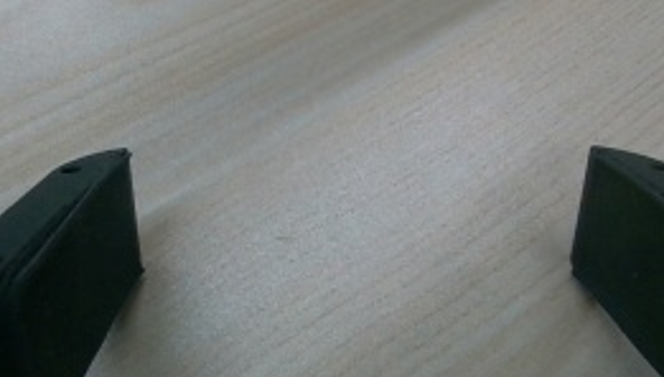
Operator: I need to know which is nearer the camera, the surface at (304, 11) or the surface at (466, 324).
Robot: The surface at (466, 324) is in front.
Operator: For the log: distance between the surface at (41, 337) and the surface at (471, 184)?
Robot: The distance is about 8.5 centimetres.
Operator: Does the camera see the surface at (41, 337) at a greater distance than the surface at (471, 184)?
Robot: no
